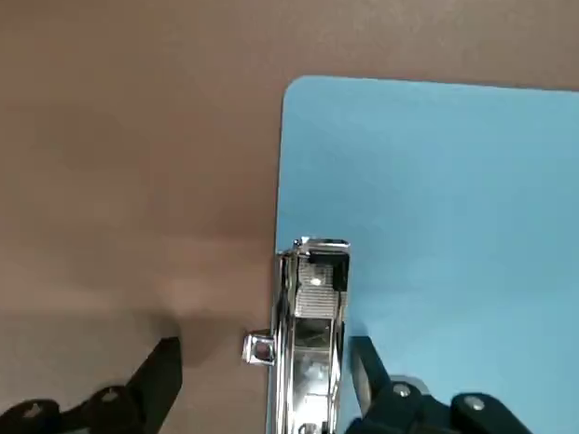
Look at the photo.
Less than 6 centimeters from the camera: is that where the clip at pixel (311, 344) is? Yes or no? No.
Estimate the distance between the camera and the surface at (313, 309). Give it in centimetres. Maybe 14.3 centimeters.
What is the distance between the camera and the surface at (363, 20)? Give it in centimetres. Estimated at 13.1 centimeters.
